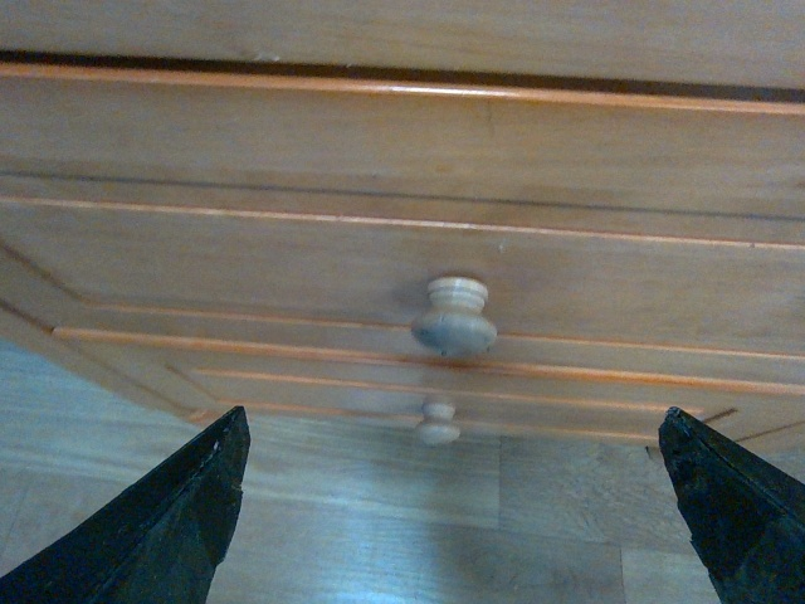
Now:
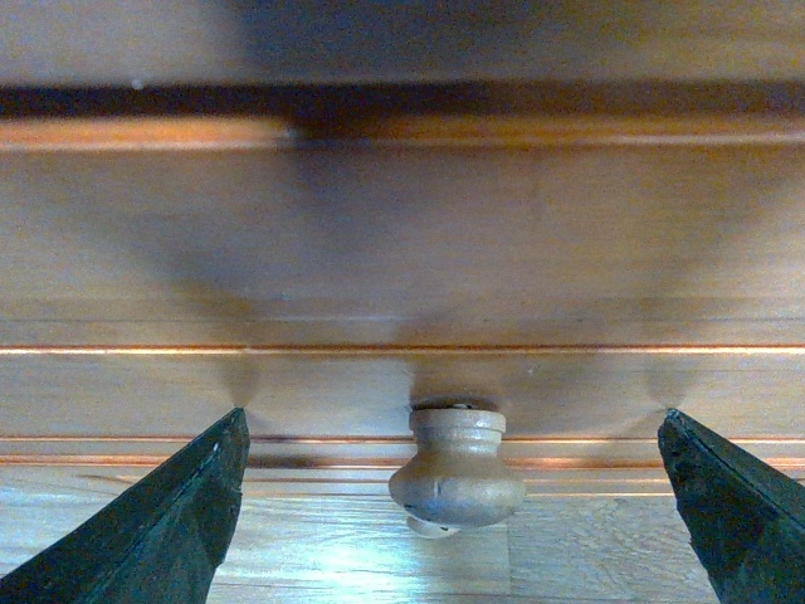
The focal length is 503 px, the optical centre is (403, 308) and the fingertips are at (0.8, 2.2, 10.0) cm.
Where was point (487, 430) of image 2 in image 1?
[474, 294]
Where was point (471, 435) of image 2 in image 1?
[463, 296]
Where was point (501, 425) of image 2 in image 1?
[484, 293]
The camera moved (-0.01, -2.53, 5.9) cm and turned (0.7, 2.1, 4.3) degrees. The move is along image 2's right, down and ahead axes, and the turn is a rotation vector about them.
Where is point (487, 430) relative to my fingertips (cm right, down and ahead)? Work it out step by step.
Match in image 1: (474, 294)
Lens distortion: small
Corrected for the turn = (474, 294) rotated by (-0.7, -2.1, -4.3) degrees = (454, 296)
Shift in y = 296 − 430 = -134 px
Pixels from centre = 296 − 308 = -12 px
Depth = (focal length × move down − pixels from centre × move ahead) / shift = (503 × (-2.53) − (-12) × 5.9) / (-134) = (-1272.59 − (-70.8)) / (-134) = -1201.79 / (-134) = 9.0 cm
Right of the camera = (x − centre x) × depth / focal length = (487 − 403) × 9.0 / 503 = 1.5 cm
Down from the camera = (y − centre y) × depth / focal length = (430 − 308) × 9.0 / 503 = 2.2 cm
From the fingertips = (right, down, depth) − fingertips = (1.5, 2.2, 9.0) − (0.8, 2.2, 10.0) = (0.7, 0.0, -1.0) cm
Would the fingertips close on that exact spot? yes
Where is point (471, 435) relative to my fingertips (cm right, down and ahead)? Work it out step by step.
Match in image 1: (463, 296)
Lens distortion: small
Corrected for the turn = (463, 296) rotated by (-0.7, -2.1, -4.3) degrees = (444, 298)
Shift in y = 298 − 435 = -137 px
Pixels from centre = 298 − 308 = -10 px
Depth = (focal length × move down − pixels from centre × move ahead) / shift = (503 × (-2.53) − (-10) × 5.9) / (-137) = (-1272.59 − (-59)) / (-137) = -1213.59 / (-137) = 8.9 cm
Right of the camera = (x − centre x) × depth / focal length = (471 − 403) × 8.9 / 503 = 1.2 cm
Down from the camera = (y − centre y) × depth / focal length = (435 − 308) × 8.9 / 503 = 2.2 cm
From the fingertips = (right, down, depth) − fingertips = (1.2, 2.2, 8.9) − (0.8, 2.2, 10.0) = (0.4, 0.0, -1.1) cm
Would the fingertips close on that exact spot? yes
